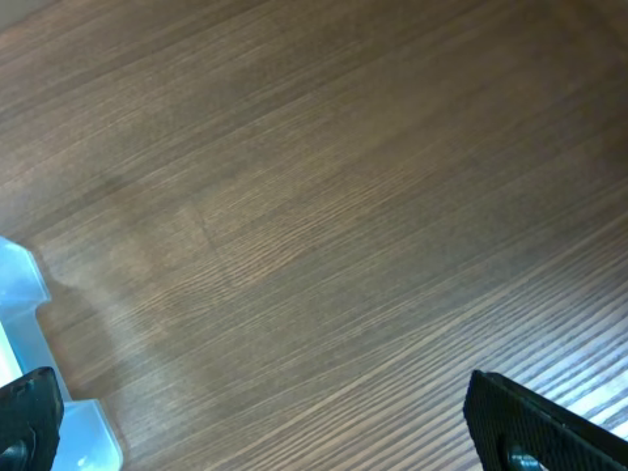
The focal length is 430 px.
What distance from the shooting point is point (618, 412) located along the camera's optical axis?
0.375 meters

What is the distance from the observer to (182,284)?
0.385 metres

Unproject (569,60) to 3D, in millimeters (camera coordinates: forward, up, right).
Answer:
(443, 174, 252)

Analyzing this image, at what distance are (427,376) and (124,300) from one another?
0.280 m

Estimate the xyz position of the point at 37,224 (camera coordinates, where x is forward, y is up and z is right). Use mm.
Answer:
(393, 11, -273)

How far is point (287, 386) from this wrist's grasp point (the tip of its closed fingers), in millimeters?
293

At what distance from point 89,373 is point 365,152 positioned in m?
0.330

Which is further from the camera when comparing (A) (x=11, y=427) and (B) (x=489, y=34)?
(B) (x=489, y=34)

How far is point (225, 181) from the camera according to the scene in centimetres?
40.8

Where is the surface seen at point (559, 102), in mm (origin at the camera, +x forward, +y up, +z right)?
(433, 129, 237)

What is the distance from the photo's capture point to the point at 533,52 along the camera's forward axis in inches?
17.49

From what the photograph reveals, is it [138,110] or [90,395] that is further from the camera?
[138,110]

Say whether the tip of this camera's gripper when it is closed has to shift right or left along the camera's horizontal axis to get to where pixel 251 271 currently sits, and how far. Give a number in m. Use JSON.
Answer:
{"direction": "left", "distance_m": 0.049}

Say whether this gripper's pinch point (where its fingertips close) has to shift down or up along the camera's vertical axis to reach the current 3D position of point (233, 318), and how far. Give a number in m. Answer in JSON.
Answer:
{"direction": "down", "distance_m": 0.041}

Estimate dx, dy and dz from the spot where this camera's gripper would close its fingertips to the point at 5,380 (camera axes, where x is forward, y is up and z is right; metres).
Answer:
(0.157, -0.058, -0.187)

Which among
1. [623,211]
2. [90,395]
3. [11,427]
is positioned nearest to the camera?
[11,427]

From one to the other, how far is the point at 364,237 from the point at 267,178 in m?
0.108

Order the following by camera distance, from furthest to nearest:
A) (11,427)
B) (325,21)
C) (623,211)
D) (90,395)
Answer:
(325,21)
(623,211)
(90,395)
(11,427)

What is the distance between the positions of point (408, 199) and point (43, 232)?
0.355m

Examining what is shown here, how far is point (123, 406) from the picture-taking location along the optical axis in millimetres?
361

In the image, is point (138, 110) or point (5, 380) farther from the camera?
point (138, 110)

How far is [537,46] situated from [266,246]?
1.111 feet

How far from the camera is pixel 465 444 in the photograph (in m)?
0.366

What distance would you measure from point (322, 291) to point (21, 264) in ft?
0.902

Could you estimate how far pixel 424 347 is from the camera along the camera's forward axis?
1.250 feet

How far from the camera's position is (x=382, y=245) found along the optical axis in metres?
0.399

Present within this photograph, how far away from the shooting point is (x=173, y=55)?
43.5cm
